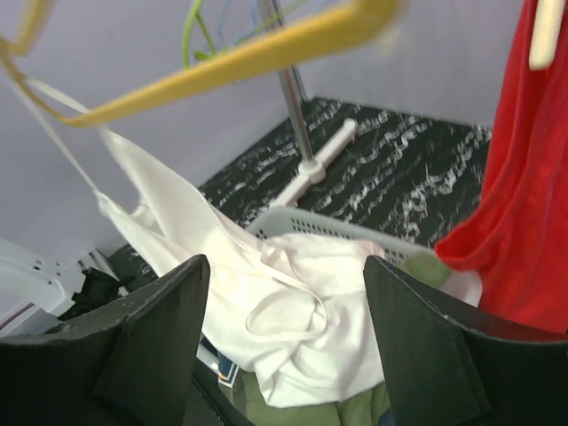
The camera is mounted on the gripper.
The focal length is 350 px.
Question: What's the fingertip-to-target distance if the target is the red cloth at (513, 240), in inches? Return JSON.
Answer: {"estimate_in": 10.5}

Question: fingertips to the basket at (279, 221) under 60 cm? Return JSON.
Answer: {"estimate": true}

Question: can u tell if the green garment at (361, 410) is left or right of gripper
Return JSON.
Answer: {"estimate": "right"}

